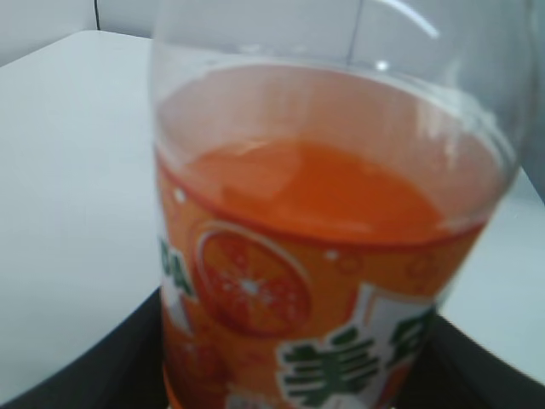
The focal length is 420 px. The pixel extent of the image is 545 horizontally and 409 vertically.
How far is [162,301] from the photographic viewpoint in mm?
104

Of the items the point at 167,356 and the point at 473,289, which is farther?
the point at 473,289

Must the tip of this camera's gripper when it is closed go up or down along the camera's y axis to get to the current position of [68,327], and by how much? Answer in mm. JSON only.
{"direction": "down", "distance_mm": 36}

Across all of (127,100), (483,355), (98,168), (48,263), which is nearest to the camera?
(483,355)

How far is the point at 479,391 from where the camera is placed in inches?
2.74

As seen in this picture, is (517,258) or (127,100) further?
(127,100)

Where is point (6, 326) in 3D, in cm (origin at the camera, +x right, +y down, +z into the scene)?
(-13.7, 7.0, 21.7)

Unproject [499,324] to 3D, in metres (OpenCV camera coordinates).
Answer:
(0.133, 0.078, 0.247)

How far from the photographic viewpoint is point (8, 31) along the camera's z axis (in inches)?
20.38

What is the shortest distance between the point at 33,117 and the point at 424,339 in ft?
1.38

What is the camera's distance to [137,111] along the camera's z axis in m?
0.43

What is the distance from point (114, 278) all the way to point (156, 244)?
37 mm

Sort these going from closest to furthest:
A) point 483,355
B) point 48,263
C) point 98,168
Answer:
point 483,355 < point 48,263 < point 98,168

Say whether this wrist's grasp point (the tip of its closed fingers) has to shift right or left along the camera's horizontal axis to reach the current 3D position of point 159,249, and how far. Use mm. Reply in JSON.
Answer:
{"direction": "left", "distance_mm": 75}

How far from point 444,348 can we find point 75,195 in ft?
0.96

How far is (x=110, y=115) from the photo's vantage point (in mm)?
421

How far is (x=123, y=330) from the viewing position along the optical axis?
0.300 ft

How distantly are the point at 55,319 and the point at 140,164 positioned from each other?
0.16 meters

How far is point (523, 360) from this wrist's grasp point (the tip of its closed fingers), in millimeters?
180

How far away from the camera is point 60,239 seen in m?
0.27

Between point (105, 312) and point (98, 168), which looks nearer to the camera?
point (105, 312)

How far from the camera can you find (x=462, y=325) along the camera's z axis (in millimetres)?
244

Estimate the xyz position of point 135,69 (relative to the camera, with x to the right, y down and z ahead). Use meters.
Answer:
(-0.172, -0.153, 0.532)

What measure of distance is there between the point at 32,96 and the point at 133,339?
1.426 feet

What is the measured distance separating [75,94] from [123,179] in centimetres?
18.1

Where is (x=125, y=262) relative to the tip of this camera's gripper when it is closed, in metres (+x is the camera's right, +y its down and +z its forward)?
(-0.094, 0.009, 0.141)

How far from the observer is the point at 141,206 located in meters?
0.31
